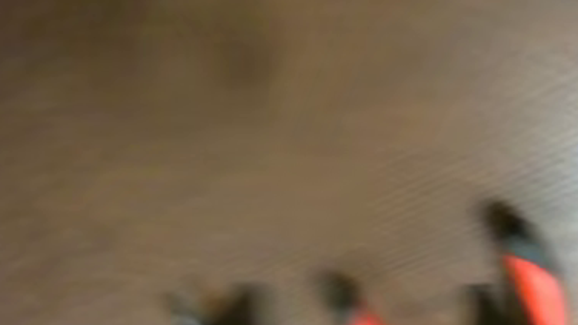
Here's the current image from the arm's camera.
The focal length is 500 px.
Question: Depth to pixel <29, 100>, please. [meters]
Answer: 0.167 m

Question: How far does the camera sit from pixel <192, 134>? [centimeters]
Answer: 16.2 cm

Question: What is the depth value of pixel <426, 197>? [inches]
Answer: 6.2 in

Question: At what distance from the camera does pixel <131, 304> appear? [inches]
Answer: 7.6 in

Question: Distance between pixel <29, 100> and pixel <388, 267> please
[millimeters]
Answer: 127 mm

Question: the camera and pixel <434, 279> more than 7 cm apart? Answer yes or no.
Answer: Yes

